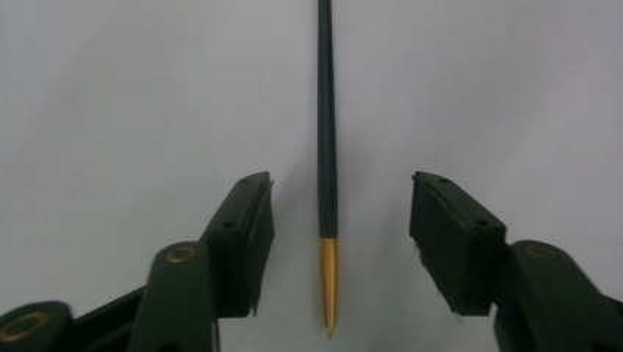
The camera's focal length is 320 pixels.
Question: Between point x=566, y=160 and point x=74, y=138, how far is it, in centimetres? Round it. Say it as you would aloud.
Answer: Twenty-one centimetres.

Question: Nearer to camera: point x=74, y=138, or point x=538, y=258?
Answer: Point x=538, y=258.

Question: For this image, determine the depth of point x=84, y=273. Use centimetres. Round it. Say it as you would aloud.
Answer: Thirteen centimetres.

Question: Say how far point x=105, y=141 is from point x=413, y=85. Use centimetres. Round it. Say it as you would aloud.
Answer: Thirteen centimetres.

Question: What distance separates point x=538, y=258 from point x=84, y=273, in centimetres? Round it. Say it as you would aloud.
Answer: Sixteen centimetres.

Question: I want to know how far point x=566, y=160 is from the camera. Use centimetres. Round it. Say it as you would aloud.
Answer: Fourteen centimetres.

Question: Say the depth of point x=387, y=143. Use centimetres. Round it. Say it as you would aloud.
Answer: Fourteen centimetres.

